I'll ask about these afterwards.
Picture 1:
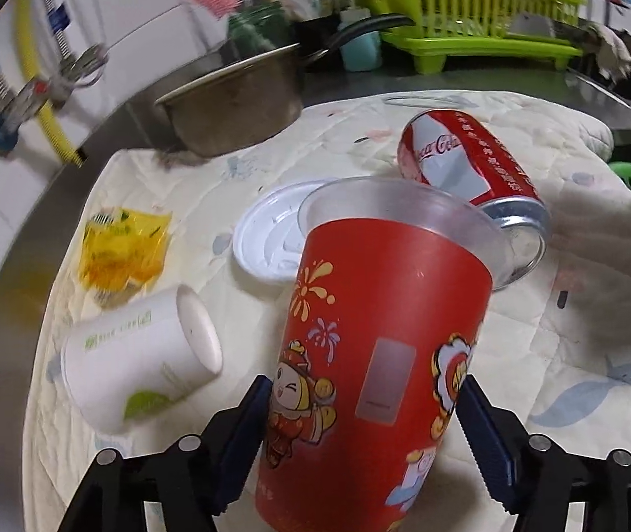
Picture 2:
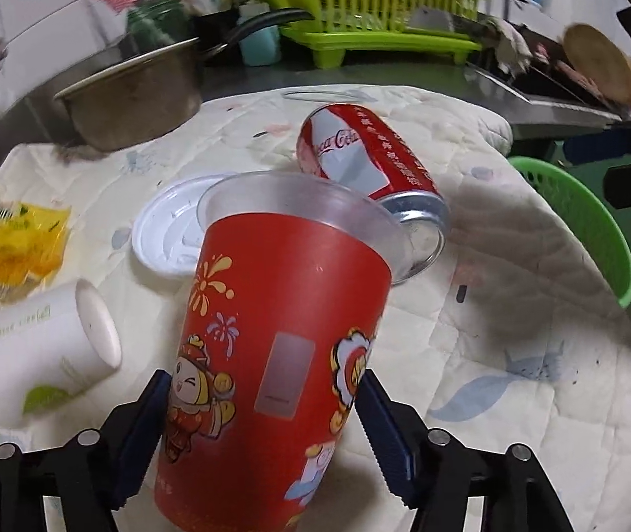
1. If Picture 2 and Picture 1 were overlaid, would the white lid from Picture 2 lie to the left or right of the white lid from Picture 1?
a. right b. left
b
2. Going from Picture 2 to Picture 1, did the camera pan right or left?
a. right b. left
b
